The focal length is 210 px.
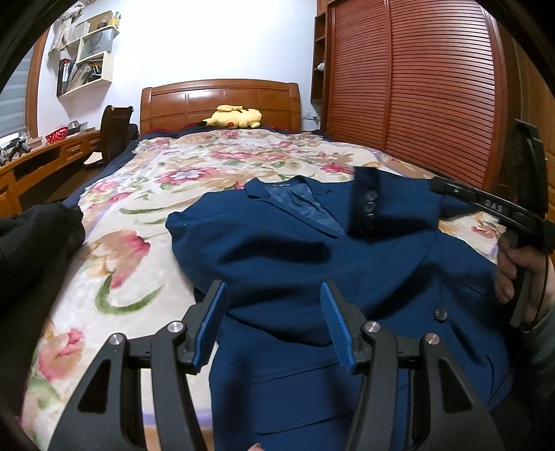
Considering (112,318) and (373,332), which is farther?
(112,318)

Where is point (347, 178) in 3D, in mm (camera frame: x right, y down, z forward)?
(226, -166, 642)

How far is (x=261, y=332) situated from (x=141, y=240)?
26.4cm

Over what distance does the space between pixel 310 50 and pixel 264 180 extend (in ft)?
6.482

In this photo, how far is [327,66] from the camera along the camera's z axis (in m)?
1.330

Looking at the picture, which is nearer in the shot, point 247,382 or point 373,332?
point 373,332

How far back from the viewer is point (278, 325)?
0.170m

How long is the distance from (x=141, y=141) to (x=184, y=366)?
1.638m

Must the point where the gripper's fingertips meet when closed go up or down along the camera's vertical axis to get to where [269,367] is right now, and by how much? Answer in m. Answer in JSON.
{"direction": "down", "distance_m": 0.070}

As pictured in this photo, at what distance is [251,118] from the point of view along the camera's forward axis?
58.95 inches

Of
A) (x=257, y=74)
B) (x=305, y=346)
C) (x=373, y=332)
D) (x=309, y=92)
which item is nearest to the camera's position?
(x=373, y=332)

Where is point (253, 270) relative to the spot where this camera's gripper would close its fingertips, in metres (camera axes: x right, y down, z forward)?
(-0.022, 0.004, 0.074)

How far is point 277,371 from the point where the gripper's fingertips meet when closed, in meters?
0.072

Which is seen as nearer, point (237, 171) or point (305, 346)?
point (305, 346)

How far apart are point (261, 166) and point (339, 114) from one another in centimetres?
111.6

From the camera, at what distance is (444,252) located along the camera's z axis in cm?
27.3

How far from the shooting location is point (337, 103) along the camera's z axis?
1425mm

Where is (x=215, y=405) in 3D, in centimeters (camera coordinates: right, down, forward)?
(-4.0, 11.7, 10.3)

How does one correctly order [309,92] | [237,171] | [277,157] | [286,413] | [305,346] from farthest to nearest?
[309,92]
[277,157]
[237,171]
[305,346]
[286,413]

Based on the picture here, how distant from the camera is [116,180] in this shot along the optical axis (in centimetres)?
62.0

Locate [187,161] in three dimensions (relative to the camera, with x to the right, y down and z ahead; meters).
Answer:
(-0.369, -0.288, 0.800)

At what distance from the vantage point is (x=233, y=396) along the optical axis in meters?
0.111

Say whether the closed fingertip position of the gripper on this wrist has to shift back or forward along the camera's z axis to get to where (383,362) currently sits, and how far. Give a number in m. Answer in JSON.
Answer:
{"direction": "back", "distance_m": 0.077}

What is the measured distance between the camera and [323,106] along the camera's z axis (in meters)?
1.538

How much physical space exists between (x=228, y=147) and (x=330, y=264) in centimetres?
108.1

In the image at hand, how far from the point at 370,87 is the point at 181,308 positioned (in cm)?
148.3

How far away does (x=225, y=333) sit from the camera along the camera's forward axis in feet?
0.537
